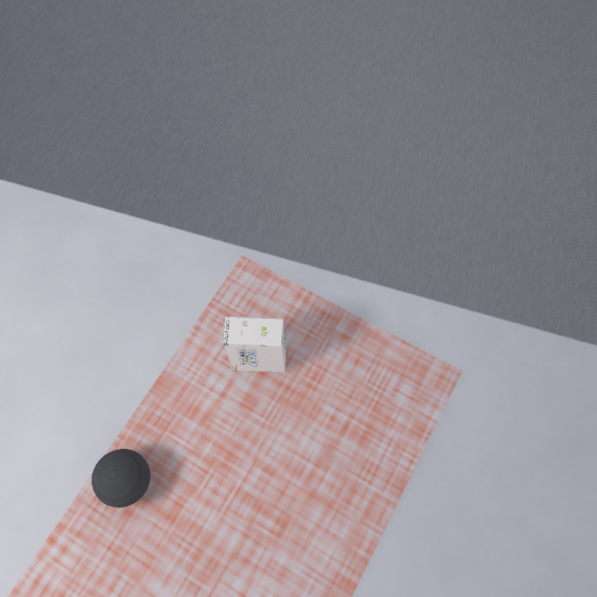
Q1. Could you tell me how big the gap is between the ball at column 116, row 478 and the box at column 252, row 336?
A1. ~9.5 cm

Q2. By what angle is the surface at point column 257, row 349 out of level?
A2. ~89 degrees

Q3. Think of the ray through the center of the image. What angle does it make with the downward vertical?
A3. ~23 degrees

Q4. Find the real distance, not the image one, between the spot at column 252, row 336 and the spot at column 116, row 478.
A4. ~13.6 cm

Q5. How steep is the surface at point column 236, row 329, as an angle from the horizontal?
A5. ~0 degrees

